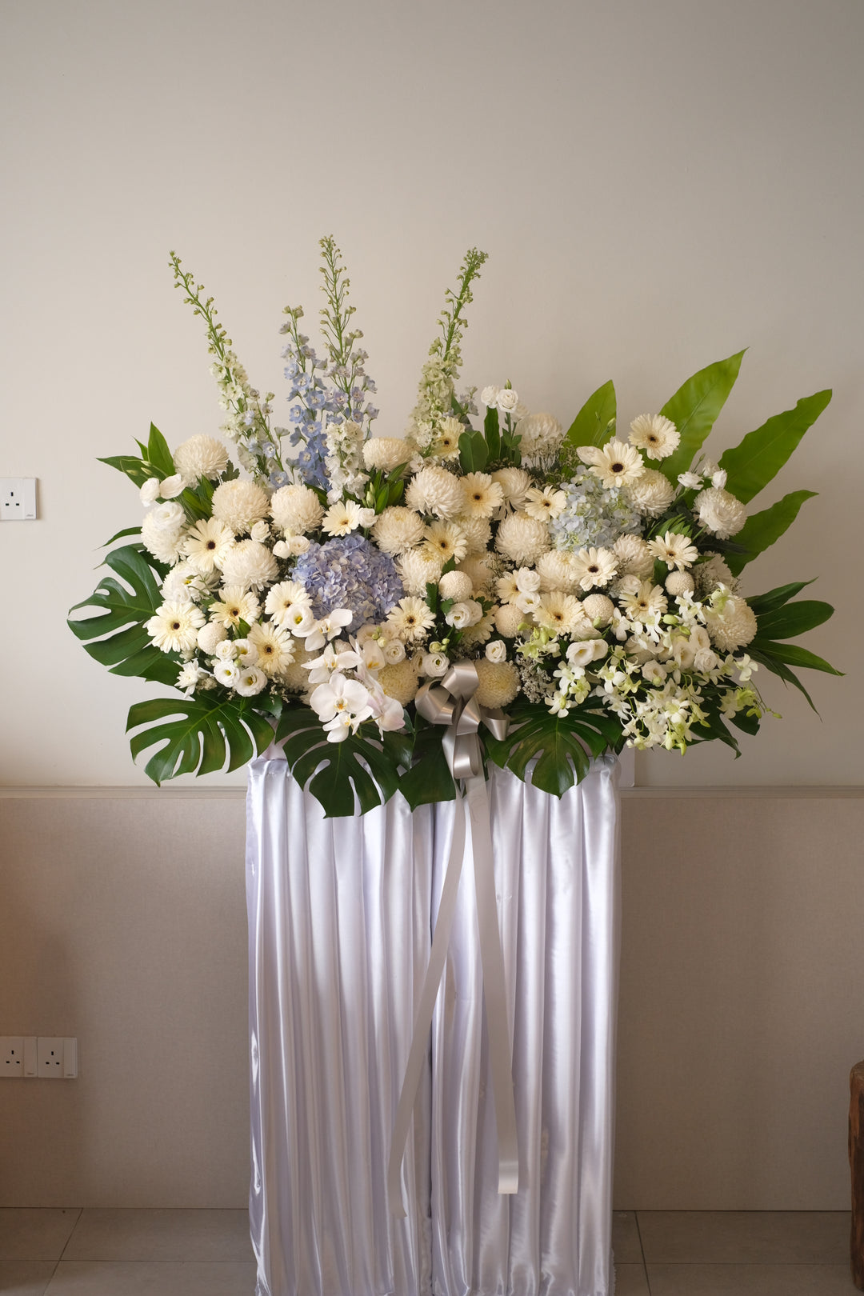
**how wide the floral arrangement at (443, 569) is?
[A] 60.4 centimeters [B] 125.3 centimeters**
[B] 125.3 centimeters

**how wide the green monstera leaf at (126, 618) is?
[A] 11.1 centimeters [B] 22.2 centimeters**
[B] 22.2 centimeters

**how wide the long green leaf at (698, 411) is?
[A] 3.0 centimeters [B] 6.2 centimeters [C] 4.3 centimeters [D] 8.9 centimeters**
[D] 8.9 centimeters

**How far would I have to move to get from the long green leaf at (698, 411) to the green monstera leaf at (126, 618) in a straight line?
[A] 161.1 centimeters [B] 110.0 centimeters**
[B] 110.0 centimeters

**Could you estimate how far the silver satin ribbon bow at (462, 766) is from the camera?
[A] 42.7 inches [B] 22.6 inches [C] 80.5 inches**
[C] 80.5 inches

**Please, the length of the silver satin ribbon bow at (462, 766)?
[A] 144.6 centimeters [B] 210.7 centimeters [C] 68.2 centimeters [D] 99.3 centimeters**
[D] 99.3 centimeters

